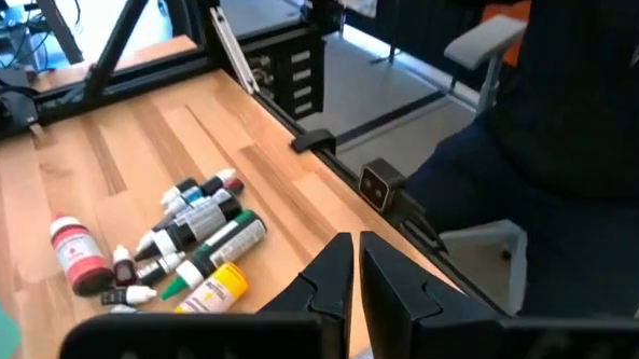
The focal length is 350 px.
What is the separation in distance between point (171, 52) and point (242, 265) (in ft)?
1.710

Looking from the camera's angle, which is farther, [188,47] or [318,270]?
[188,47]

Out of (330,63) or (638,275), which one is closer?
(638,275)

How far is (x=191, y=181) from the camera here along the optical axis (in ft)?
1.428

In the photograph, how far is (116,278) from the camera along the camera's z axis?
1.118 feet

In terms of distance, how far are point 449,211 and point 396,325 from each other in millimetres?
712

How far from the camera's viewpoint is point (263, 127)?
53.8 centimetres

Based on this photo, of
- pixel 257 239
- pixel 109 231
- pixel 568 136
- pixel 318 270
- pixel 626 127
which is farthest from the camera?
pixel 568 136

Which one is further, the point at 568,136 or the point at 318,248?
the point at 568,136

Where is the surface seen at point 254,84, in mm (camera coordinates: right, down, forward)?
(-111, -164, 609)

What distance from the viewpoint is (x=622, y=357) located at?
34 millimetres

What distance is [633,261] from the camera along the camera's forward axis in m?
0.560

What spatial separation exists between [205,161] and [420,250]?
0.307 meters

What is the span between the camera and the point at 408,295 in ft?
0.213

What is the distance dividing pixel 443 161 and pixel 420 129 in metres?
1.258

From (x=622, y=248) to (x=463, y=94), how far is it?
176.8cm

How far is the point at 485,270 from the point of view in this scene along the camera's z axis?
128.4cm

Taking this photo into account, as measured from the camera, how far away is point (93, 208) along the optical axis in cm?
42.6

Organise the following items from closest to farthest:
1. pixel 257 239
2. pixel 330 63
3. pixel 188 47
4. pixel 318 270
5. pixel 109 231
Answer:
pixel 318 270
pixel 257 239
pixel 109 231
pixel 188 47
pixel 330 63

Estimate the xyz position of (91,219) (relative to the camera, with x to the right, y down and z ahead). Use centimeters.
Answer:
(-27.2, 4.8, 41.6)

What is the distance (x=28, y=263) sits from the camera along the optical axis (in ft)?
1.225

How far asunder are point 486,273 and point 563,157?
0.859m

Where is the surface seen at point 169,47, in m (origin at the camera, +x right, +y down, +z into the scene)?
(-0.300, -0.263, 0.708)
